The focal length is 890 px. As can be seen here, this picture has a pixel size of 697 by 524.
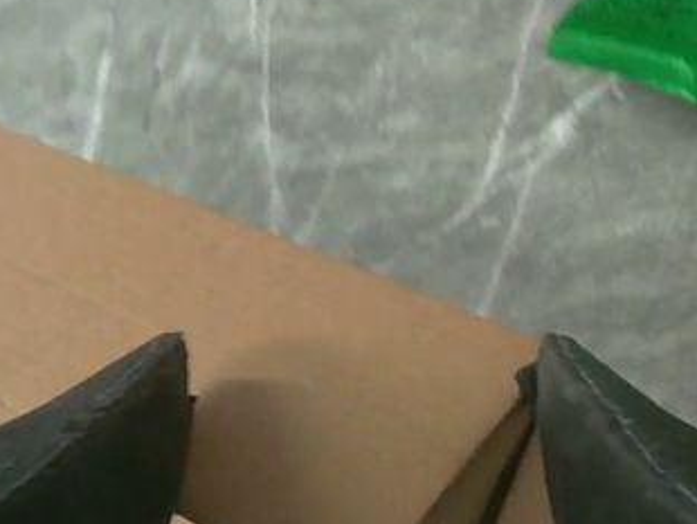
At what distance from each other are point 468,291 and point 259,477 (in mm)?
238

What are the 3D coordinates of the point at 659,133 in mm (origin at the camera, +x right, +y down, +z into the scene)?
(135, -56, 377)

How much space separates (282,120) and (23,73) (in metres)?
0.203

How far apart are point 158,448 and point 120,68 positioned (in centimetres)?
44.2

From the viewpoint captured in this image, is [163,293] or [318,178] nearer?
[163,293]

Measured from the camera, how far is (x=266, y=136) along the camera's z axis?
0.461 meters

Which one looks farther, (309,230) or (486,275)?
(309,230)

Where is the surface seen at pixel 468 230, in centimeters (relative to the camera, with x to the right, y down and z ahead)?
(5.3, -1.4, 39.0)

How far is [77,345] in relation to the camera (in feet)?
0.585

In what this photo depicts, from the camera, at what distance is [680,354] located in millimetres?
330

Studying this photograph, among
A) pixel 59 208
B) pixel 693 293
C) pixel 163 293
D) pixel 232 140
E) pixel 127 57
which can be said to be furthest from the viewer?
pixel 127 57

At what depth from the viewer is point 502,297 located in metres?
0.368

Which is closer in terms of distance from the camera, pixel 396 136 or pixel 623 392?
pixel 623 392

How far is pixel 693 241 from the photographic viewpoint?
349 mm

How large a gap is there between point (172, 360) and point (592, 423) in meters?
0.064

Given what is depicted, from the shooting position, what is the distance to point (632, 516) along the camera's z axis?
0.286 feet

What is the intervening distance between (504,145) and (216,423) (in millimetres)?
277

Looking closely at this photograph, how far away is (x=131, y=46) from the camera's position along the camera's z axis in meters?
0.537

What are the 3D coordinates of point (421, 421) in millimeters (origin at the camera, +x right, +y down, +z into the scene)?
(12, 27, 147)

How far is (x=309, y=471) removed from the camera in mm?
146

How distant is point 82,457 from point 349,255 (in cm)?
31.1

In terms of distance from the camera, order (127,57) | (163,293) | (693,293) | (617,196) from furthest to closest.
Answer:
(127,57)
(617,196)
(693,293)
(163,293)

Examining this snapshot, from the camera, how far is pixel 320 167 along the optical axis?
1.437 feet
